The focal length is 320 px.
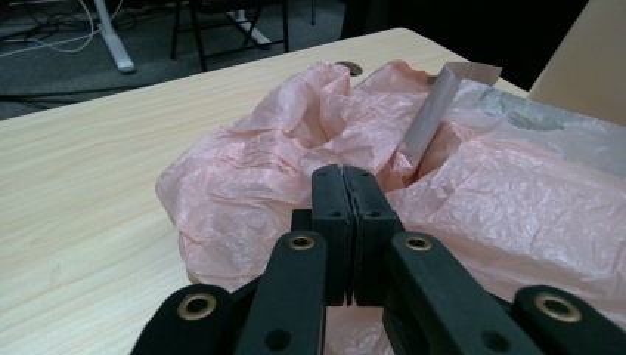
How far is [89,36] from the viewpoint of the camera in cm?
166.7

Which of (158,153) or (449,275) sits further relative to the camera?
(158,153)

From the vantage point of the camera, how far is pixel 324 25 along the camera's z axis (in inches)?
84.74

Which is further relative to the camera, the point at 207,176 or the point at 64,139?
the point at 64,139

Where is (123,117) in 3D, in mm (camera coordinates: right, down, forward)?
(-222, -70, 374)

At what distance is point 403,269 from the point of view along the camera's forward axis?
6.5cm

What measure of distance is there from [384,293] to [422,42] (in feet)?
2.217

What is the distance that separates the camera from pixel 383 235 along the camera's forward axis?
79 millimetres

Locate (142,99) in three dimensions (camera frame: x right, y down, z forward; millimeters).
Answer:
(-214, -98, 401)

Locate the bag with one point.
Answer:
(244,170)

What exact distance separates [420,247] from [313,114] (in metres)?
0.108

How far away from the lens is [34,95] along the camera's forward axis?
1.318 meters

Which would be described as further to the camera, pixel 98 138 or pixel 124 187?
pixel 98 138

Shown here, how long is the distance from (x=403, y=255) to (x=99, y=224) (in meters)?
0.294

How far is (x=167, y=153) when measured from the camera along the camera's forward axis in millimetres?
344

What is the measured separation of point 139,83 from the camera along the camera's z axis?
147.7cm

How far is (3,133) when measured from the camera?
33.2cm

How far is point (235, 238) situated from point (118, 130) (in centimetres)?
30.5
